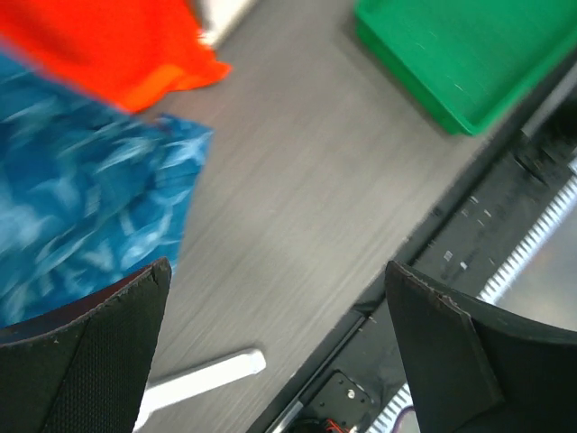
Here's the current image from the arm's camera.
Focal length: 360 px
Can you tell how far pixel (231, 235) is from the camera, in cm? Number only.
50.7
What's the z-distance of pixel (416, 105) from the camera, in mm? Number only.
533
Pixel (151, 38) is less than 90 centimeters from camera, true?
yes
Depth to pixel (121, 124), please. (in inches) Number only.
13.2
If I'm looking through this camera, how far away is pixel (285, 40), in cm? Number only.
52.5
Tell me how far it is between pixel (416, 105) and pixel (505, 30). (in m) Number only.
0.175
